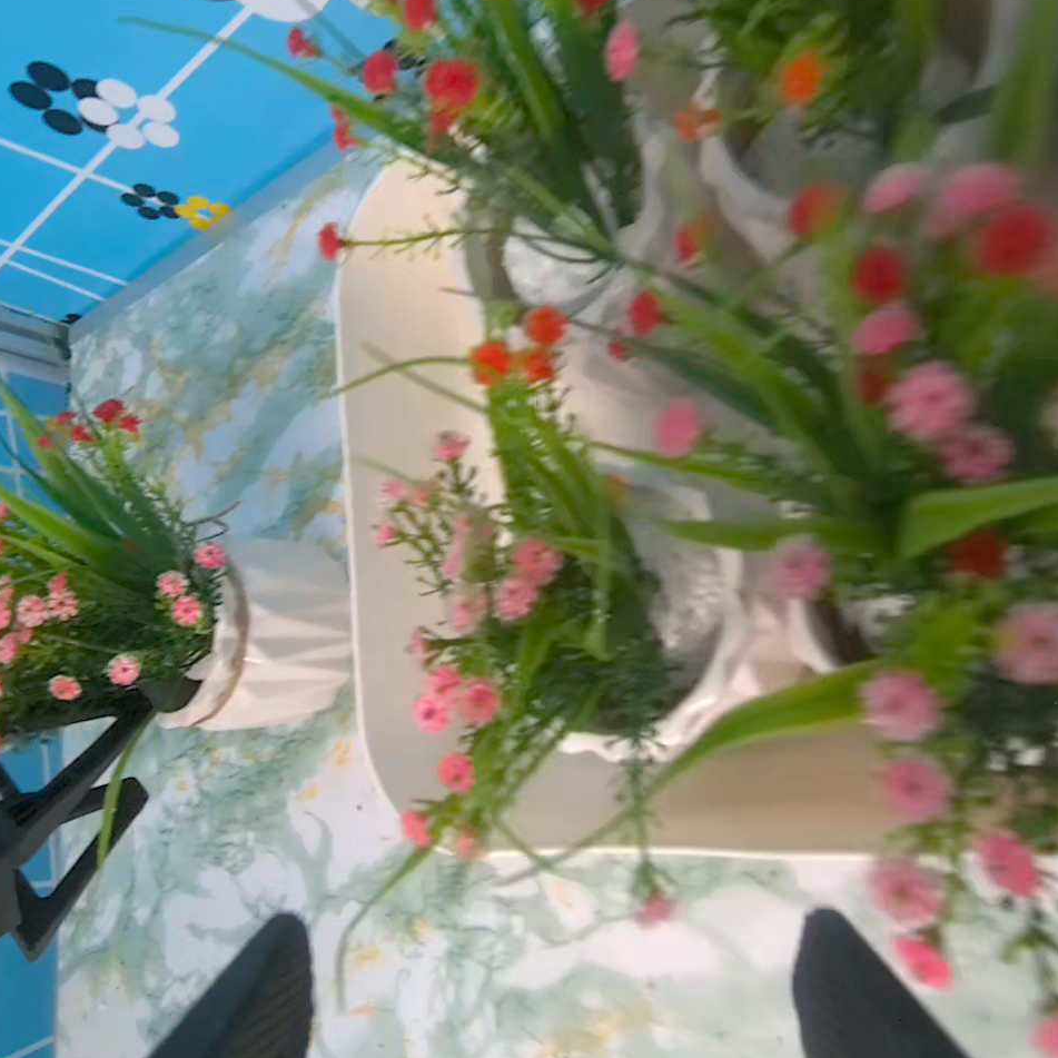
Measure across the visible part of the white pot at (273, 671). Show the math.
True size ≈ 9.4 cm
Opposite edges: (241, 728), (316, 547)
Size in pixels = √((316 - 241)² + (728 - 547)²) = 196 px
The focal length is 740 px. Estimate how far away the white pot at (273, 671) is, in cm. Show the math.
Distance from the camera = focal length × true size / size in pixels = 740 × 9.4 / 196 = 35.5 cm
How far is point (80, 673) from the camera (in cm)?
30.6
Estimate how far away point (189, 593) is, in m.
0.322
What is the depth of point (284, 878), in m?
0.399
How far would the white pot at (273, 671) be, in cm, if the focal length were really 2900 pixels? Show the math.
Distance from the camera = focal length × true size / size in pixels = 2900 × 9.4 / 196 = 139.1 cm
